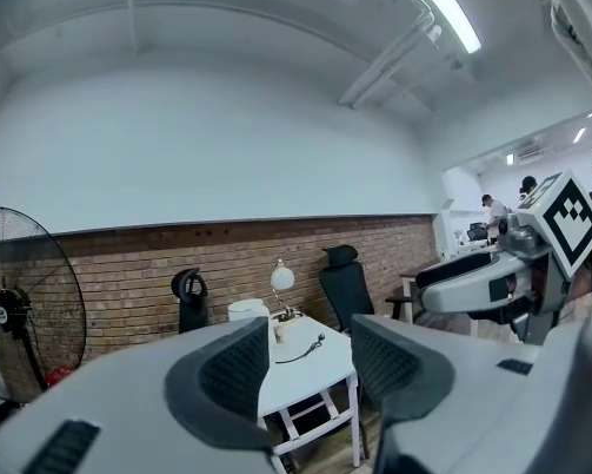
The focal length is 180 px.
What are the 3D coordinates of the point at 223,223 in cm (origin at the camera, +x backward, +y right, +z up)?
(-119.3, -50.6, 9.2)

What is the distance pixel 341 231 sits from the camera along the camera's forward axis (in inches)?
63.47

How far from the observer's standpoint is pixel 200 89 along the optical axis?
1077mm

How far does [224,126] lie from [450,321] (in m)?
3.113

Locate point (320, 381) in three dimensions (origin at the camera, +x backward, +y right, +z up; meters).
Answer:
(-0.478, 0.071, -0.464)

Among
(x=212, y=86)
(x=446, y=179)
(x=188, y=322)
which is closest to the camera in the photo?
(x=188, y=322)

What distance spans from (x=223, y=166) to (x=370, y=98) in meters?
2.289

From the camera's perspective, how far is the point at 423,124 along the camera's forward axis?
236.3cm

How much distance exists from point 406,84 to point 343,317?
9.677 ft

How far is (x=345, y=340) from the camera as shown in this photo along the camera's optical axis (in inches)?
27.61

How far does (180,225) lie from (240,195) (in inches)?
17.71

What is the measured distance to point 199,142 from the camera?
1053 mm

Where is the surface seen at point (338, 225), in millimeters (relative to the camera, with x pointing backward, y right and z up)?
(-1602, 390, 103)

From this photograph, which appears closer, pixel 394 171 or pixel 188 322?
pixel 188 322

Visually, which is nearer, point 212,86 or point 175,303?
point 175,303

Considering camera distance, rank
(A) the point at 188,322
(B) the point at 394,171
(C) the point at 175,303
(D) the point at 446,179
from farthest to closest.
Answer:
1. (D) the point at 446,179
2. (B) the point at 394,171
3. (C) the point at 175,303
4. (A) the point at 188,322

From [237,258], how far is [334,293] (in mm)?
723

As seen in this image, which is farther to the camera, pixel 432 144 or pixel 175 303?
pixel 432 144

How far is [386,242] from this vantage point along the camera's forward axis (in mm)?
1873

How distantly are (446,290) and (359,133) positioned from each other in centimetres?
213.2

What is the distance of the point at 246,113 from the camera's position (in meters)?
1.221

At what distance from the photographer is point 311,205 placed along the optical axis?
1.352 meters

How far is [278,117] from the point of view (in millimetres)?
1342
